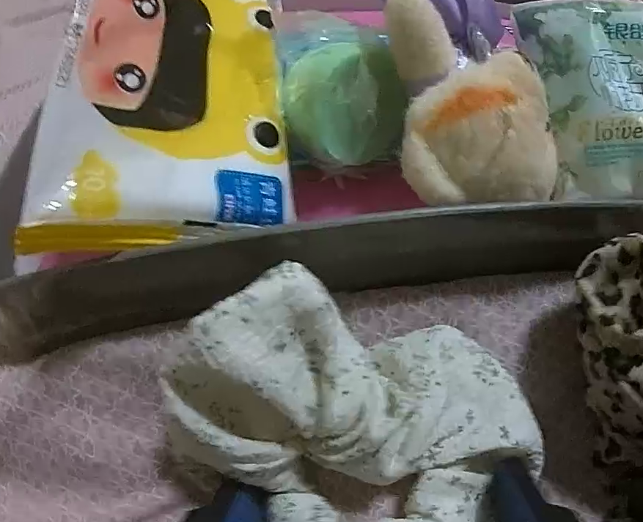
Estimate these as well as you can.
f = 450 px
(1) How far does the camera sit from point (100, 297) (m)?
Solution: 0.102
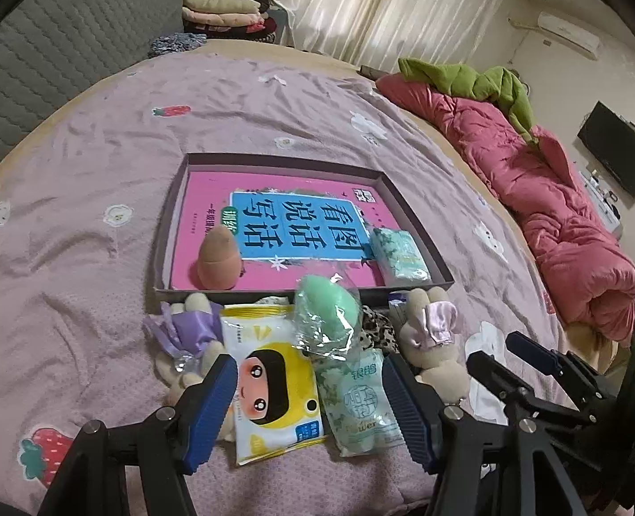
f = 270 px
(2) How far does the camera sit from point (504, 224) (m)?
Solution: 0.530
